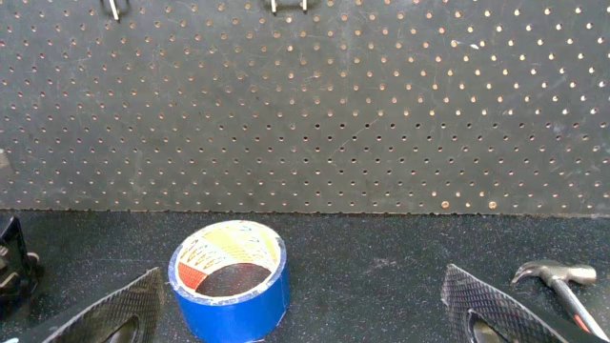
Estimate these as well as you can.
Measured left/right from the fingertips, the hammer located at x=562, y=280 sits 214 millimetres right.
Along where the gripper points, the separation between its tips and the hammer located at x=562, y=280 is 117 millimetres.
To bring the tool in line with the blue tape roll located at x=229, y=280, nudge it left.
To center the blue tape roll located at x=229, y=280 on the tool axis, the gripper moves 71 millimetres left and 149 millimetres down.
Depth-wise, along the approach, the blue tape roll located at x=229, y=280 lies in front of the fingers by 133 millimetres.
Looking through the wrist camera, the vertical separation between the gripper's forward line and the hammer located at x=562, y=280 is 127 millimetres down.
